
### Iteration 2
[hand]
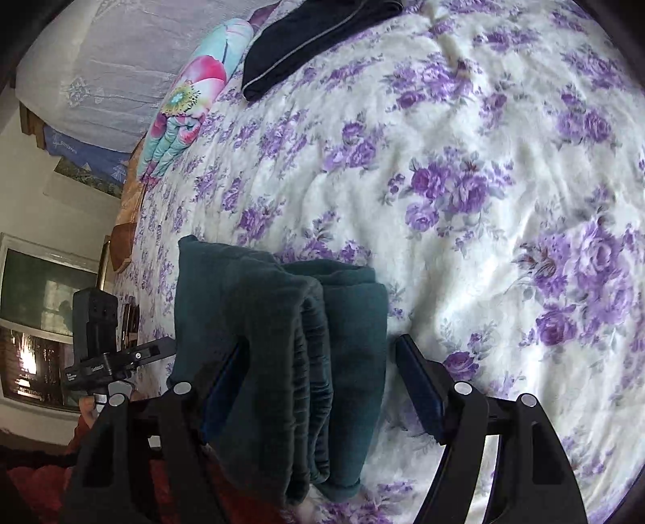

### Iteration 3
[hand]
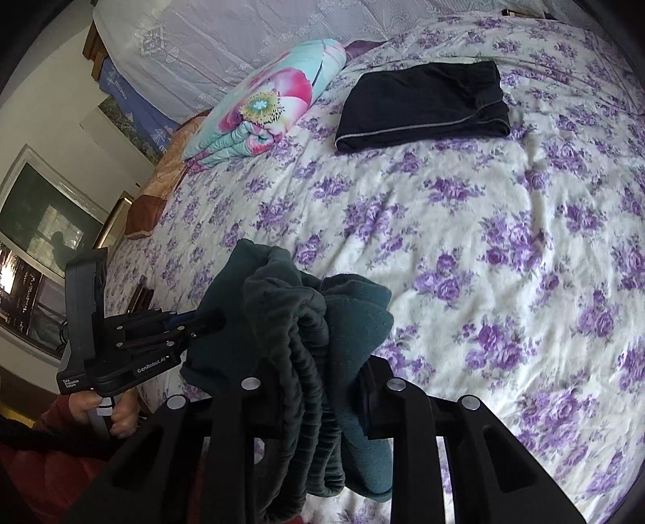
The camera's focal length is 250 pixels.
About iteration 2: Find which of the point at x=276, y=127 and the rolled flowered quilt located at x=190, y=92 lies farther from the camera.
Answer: the rolled flowered quilt located at x=190, y=92
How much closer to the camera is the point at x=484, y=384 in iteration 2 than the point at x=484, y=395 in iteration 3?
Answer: 5.6 cm
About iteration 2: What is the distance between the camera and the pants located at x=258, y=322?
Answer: roughly 10.3 cm
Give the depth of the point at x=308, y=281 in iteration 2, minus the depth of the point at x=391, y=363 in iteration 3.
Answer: -8.8 cm
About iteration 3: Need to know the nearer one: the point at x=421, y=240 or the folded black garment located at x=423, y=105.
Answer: the point at x=421, y=240
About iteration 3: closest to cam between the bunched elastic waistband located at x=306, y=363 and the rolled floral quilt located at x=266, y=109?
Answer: the bunched elastic waistband
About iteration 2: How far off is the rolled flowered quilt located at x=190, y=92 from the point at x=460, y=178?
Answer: roughly 52.4 cm
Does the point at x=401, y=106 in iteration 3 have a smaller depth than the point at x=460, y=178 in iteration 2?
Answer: nope
